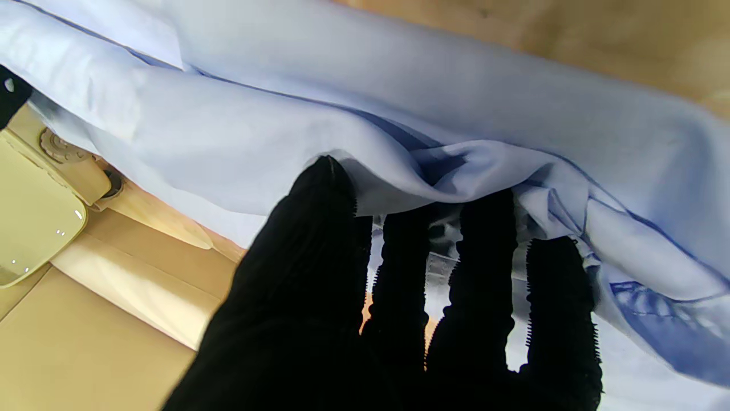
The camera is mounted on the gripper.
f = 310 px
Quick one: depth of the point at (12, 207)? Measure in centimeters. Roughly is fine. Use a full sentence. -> The estimated depth of the point at (12, 207) from the camera is 54 cm.
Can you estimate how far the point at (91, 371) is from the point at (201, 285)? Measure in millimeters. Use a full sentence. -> Measured in 3D, the distance from the point at (201, 285) to the point at (91, 371) is 183 mm.
